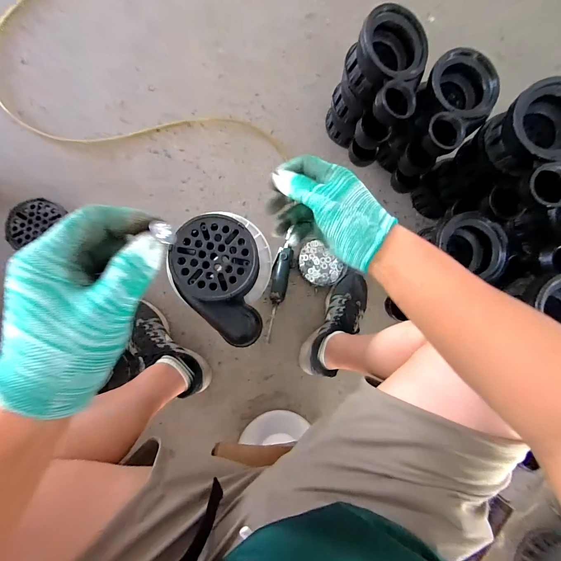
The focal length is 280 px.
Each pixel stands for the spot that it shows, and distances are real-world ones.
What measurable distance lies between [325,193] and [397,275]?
0.359 feet

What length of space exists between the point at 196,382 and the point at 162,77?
0.794 m

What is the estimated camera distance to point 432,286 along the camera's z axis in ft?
0.878

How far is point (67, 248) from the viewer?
174mm

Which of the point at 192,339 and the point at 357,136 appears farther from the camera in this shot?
the point at 192,339

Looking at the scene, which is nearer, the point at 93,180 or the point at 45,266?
the point at 45,266

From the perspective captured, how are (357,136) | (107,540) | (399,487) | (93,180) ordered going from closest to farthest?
(107,540) → (399,487) → (357,136) → (93,180)

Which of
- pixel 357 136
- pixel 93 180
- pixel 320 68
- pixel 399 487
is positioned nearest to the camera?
pixel 399 487

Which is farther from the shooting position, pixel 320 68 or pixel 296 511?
pixel 320 68

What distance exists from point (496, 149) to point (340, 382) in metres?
0.634

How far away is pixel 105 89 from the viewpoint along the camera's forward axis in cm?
73.6

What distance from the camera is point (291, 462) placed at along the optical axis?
423 millimetres

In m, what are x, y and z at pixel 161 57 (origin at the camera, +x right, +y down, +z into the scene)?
(-0.321, -0.604, 0.767)

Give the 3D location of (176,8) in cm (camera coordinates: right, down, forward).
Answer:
(-28.6, -74.7, 77.9)

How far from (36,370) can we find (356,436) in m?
0.389

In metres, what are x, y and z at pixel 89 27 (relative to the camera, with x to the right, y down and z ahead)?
(-0.496, -0.657, 0.737)

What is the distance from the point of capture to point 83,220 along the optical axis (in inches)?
7.15

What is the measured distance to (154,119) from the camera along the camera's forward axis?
742mm

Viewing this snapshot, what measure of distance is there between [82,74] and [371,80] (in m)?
0.719

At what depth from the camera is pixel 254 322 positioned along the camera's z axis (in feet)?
1.638

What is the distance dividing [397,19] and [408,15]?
0.019 metres

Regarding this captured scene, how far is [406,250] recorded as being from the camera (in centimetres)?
27.2

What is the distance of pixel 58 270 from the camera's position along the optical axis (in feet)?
0.561
